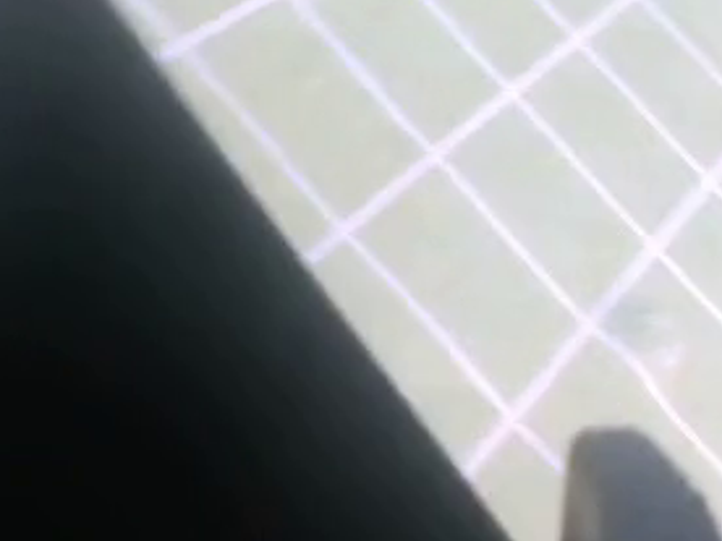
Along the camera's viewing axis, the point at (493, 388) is 29.4 cm out.
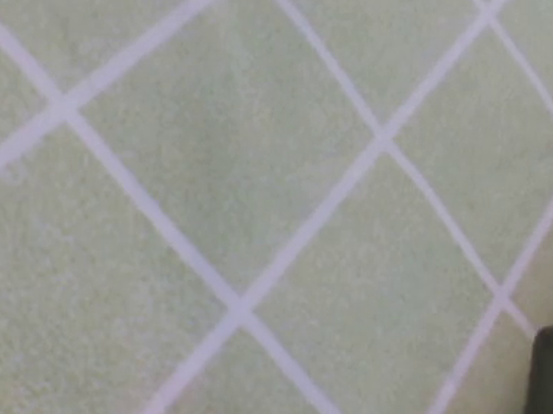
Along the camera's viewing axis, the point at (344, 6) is 16.5 cm out.
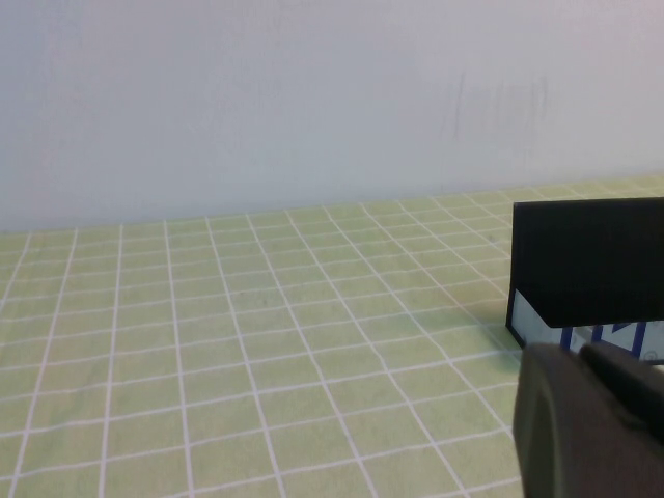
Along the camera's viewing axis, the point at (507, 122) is 81.0 cm out.
